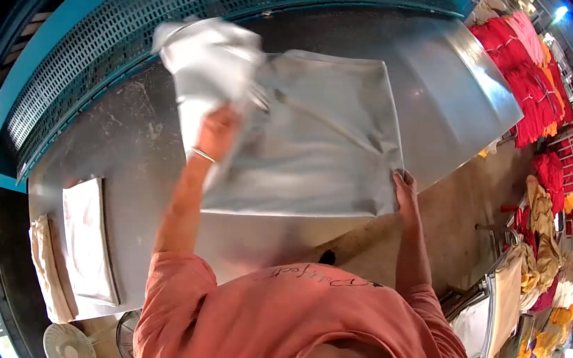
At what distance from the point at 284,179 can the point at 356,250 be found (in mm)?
1006

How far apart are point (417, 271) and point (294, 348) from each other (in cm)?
32.2

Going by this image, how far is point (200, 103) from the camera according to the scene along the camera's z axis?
1.474ft

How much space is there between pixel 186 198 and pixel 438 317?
17.93 inches

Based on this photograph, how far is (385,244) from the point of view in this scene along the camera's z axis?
121.7 cm

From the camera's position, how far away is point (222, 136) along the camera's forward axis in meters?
0.348

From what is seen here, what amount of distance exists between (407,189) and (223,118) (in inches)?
17.16

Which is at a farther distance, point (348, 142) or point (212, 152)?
point (348, 142)

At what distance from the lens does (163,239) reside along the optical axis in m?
0.288

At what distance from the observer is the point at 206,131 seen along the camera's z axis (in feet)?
1.125

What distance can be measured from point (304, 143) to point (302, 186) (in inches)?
4.60

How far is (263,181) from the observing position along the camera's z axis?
53.0 centimetres

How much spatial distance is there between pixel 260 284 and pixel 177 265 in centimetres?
12.2

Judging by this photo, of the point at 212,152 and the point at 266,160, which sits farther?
the point at 266,160

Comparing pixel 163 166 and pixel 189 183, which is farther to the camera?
pixel 163 166

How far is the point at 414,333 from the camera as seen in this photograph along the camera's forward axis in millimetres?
171

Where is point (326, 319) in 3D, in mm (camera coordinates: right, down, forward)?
(43, 148, 190)

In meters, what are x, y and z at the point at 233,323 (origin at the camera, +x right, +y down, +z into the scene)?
(-0.053, 0.141, 0.171)

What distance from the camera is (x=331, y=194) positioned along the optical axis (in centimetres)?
52.2

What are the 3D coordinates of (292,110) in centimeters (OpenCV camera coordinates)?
(1.6, -18.8, 57.4)

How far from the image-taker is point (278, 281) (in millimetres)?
252
